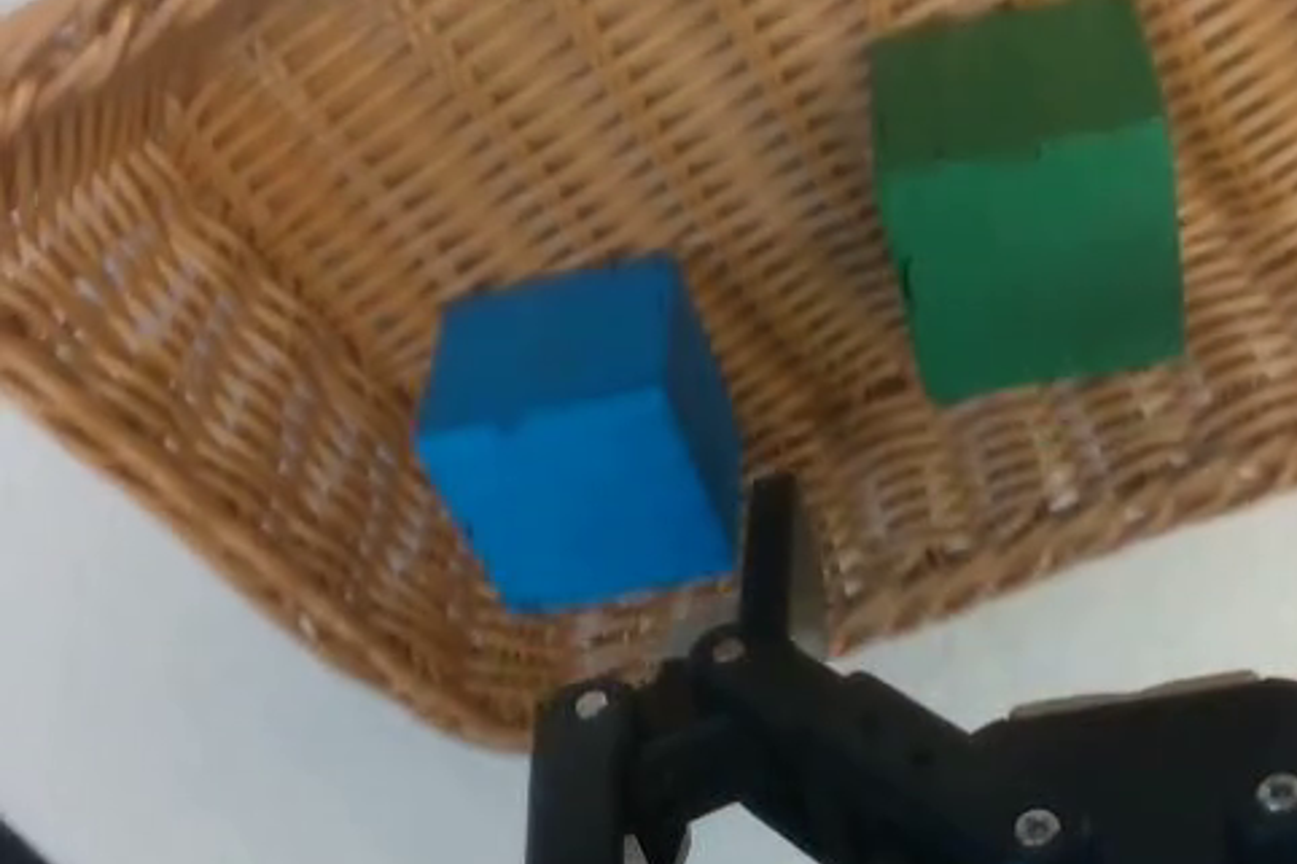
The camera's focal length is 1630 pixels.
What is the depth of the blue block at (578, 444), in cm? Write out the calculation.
Physical size ≈ 6.6 cm
Edge pixels: (539, 281), (615, 600)
Size in pixels = √((615 - 539)² + (600 - 281)²) = 328 px
Depth = focal length × physical size / size in pixels = 1630 × 6.6 / 328 = 32.8 cm
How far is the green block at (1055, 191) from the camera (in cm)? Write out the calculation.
Physical size ≈ 4.8 cm
Edge pixels: (882, 224), (1173, 170)
Size in pixels = √((1173 - 882)² + (224 - 170)²) = 296 px
Depth = focal length × physical size / size in pixels = 1630 × 4.8 / 296 = 26.4 cm
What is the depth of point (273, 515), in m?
0.34
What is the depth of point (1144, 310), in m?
0.29
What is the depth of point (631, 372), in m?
0.31
